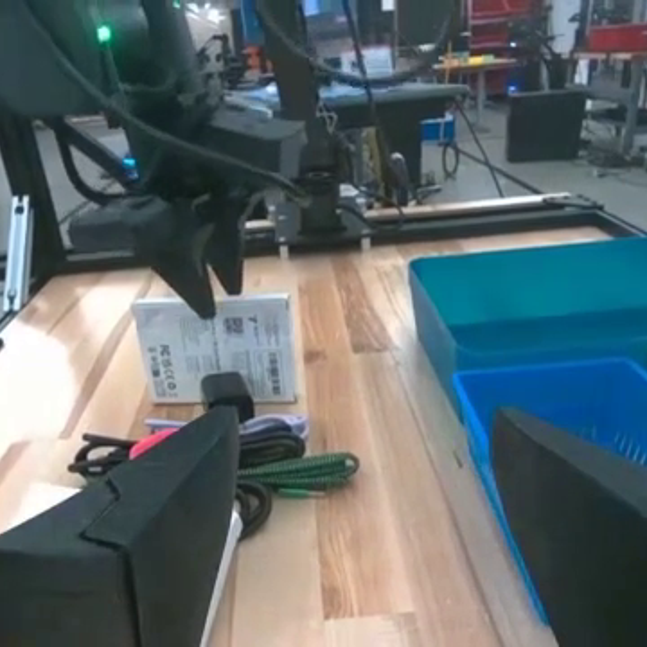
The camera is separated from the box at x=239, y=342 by 17.3 in.
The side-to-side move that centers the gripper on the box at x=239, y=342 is 2.6 in left.
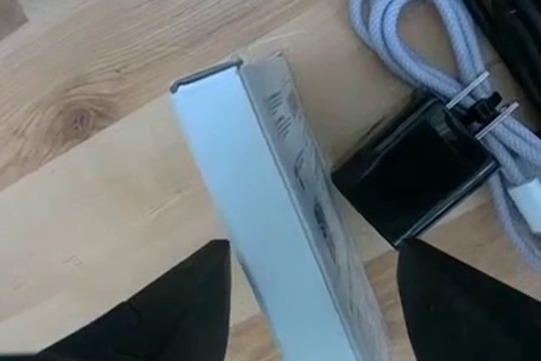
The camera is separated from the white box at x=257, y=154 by 3.6 in.
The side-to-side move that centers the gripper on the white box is 0.5 in left.
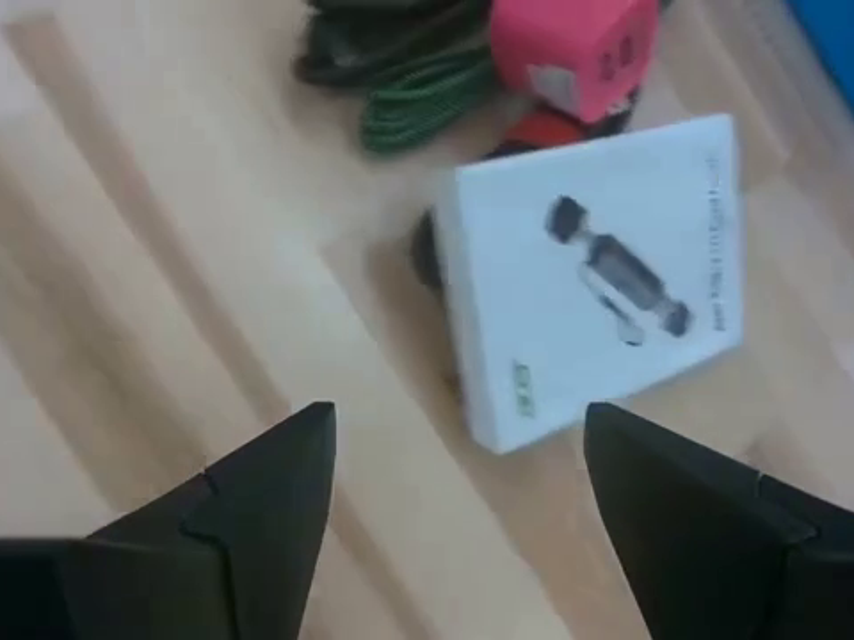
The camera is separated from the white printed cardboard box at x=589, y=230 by 6.9 in.
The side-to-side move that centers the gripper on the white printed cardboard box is 1.7 in right.
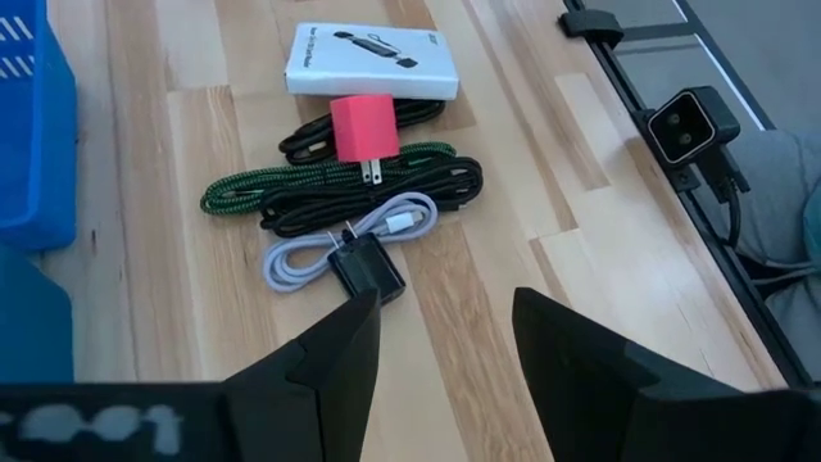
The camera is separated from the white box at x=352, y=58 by 11.4 in.
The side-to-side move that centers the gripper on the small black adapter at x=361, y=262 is 1.6 in left.
